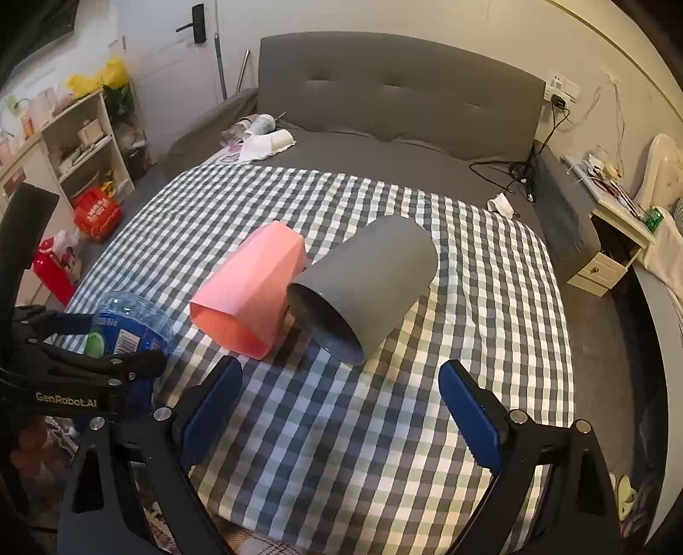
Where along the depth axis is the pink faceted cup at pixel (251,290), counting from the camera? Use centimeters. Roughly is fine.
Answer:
I'd say 16 centimeters.
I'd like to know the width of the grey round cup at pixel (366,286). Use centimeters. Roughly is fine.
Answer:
It's about 6 centimeters across.
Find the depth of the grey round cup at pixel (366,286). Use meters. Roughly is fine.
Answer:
I'd say 0.15 meters.
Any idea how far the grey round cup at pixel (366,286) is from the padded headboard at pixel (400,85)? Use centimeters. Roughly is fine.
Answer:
Somewhere around 96 centimeters.
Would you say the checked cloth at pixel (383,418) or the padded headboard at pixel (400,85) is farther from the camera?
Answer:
It would be the padded headboard.
